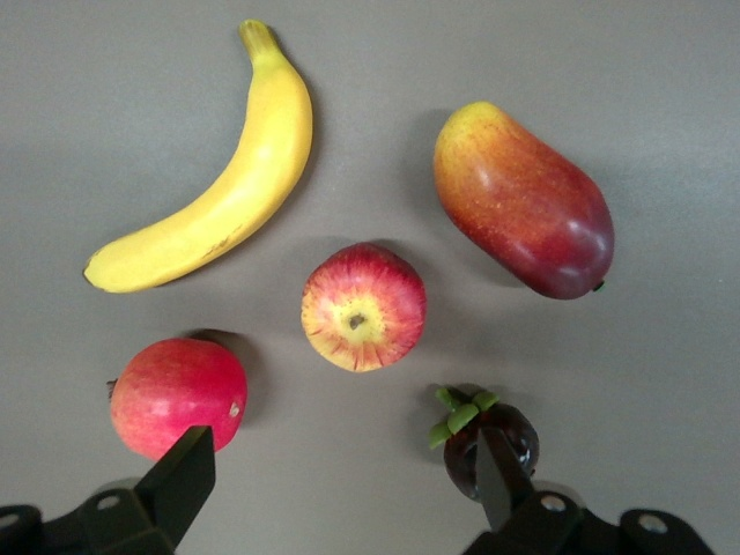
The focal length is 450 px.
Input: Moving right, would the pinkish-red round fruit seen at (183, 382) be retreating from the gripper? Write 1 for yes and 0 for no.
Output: 0
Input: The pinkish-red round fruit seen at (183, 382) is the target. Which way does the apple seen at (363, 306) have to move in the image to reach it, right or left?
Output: left
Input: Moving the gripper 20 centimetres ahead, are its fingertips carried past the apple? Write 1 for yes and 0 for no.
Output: 1
